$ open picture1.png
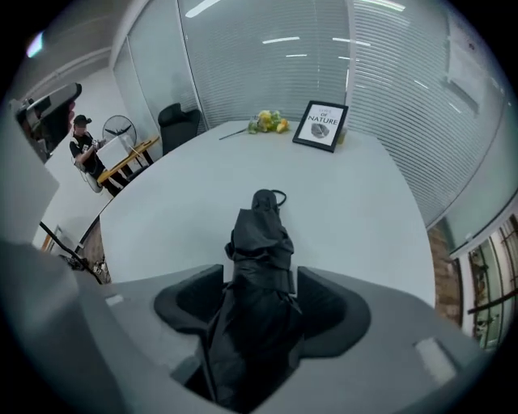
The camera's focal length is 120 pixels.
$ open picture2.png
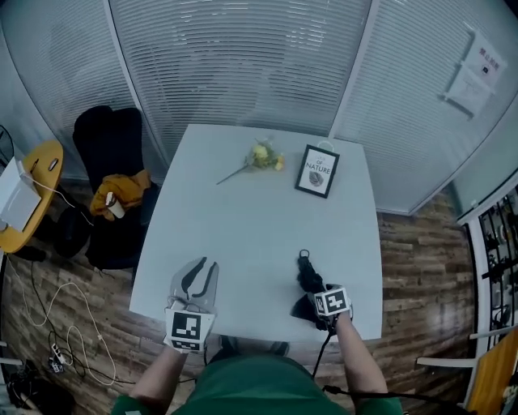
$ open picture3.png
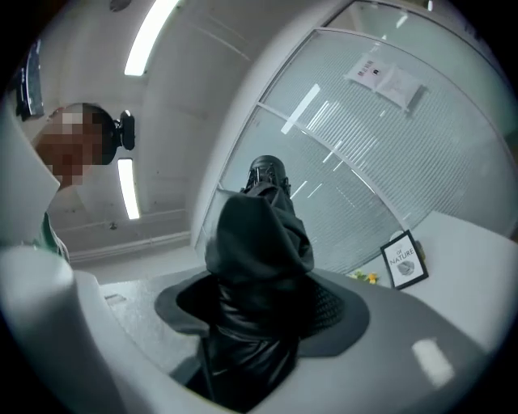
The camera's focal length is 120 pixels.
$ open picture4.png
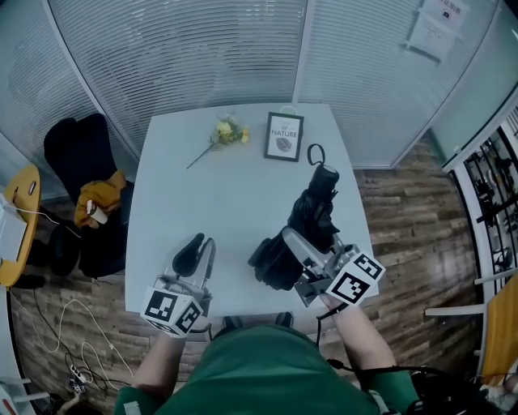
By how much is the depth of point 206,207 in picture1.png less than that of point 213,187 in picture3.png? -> 62.5 inches.
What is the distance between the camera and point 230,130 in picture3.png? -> 56.9 inches.
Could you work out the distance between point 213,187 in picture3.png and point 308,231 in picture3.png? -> 60.2 inches.
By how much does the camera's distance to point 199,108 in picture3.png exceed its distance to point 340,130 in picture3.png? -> 41.4 inches.
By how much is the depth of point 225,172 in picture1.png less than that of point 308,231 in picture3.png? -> 22.5 inches.
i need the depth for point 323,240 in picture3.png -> 32.5 inches.
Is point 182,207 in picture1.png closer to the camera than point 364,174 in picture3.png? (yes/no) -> Yes.
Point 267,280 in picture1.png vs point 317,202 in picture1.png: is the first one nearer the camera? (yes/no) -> Yes.
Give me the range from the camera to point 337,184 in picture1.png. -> 10.0 inches.
